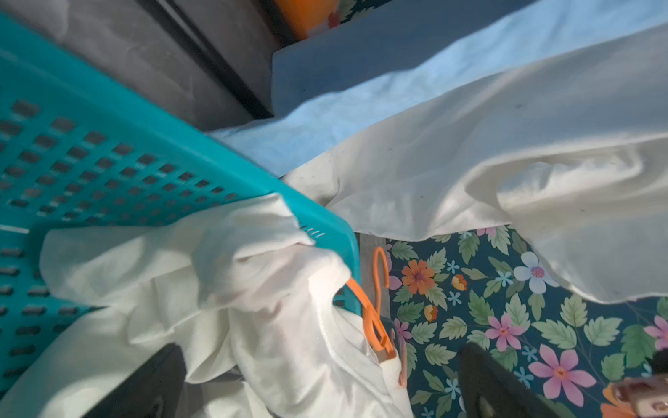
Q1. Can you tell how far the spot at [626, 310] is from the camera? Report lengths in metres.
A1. approx. 0.585 metres

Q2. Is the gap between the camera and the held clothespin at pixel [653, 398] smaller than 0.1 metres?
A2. no

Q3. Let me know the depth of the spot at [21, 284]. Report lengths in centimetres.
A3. approx. 14.0 centimetres

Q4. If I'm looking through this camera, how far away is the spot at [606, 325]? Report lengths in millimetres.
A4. approx. 592 millimetres

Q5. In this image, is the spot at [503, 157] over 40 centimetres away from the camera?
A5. no

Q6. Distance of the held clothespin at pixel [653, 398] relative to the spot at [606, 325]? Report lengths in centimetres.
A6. approx. 44.4 centimetres

